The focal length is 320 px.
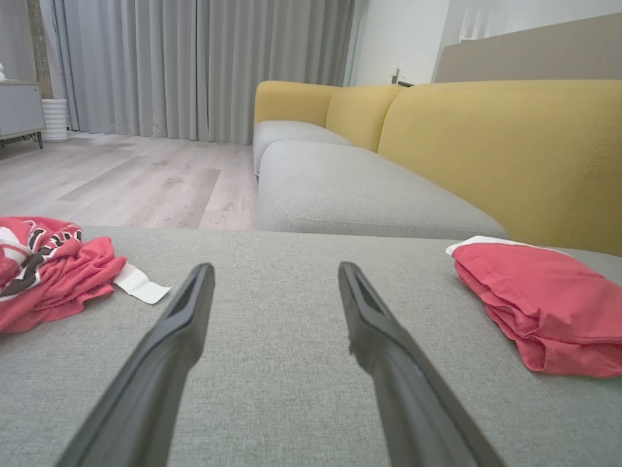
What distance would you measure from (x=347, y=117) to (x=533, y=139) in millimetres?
1541

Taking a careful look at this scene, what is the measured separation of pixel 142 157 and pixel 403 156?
202.4 centimetres

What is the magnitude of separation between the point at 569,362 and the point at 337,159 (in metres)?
0.97

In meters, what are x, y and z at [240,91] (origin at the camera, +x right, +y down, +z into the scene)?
(-0.767, -1.537, 3.409)

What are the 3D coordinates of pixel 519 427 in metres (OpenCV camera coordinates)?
(0.139, 0.129, 0.215)

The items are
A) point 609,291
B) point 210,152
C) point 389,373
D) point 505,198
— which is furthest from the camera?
point 210,152

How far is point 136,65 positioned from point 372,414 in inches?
153.68

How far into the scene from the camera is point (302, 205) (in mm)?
704

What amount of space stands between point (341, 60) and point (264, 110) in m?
1.29

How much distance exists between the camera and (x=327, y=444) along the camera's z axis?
7.20 inches

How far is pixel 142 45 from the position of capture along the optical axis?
10.044 ft

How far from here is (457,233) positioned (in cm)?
72.3

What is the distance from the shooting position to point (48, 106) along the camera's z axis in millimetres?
2406

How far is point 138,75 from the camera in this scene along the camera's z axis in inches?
123.69

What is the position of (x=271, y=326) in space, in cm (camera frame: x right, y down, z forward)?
(-3.4, 7.9, 26.2)

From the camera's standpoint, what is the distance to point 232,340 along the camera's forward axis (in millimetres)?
242

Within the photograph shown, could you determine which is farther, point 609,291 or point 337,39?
point 337,39

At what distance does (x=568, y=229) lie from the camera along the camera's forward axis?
2.447 ft

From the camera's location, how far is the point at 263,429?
0.18 meters

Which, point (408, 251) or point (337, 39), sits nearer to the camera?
point (408, 251)

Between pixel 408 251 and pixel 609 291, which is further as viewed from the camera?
pixel 408 251

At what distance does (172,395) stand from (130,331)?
20.8 cm

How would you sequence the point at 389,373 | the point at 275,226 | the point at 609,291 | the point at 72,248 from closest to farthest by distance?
the point at 389,373, the point at 72,248, the point at 609,291, the point at 275,226
